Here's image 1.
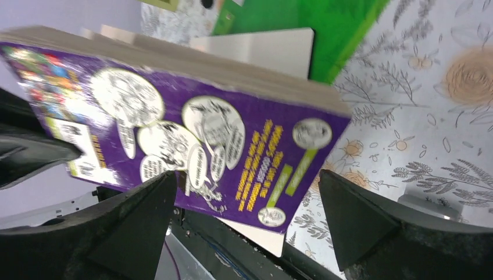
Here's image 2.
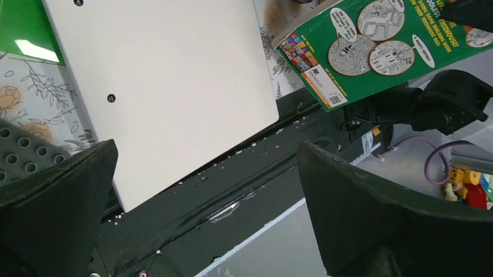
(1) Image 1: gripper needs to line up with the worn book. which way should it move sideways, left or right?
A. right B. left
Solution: B. left
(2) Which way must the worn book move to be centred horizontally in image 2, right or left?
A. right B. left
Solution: B. left
